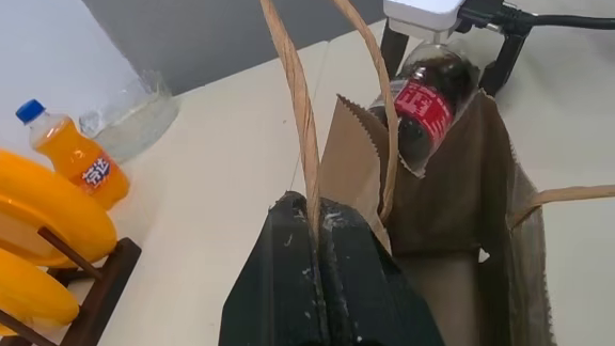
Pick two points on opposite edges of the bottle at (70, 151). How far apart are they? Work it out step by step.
True size ≈ 14.9 cm
Endpoints: (23, 106), (120, 199)
Size in the image = √((120 - 23)² + (199 - 106)²) = 134 px
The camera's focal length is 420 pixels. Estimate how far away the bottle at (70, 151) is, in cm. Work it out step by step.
Distance from the camera = focal length · true size / size in the image = 420 · 14.9 / 134 = 46.7 cm
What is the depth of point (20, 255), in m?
0.405
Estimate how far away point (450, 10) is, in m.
0.239
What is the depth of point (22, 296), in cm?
30.9
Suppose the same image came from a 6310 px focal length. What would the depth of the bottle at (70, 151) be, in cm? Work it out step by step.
Distance from the camera = focal length · true size / size in the image = 6310 · 14.9 / 134 = 701.6 cm
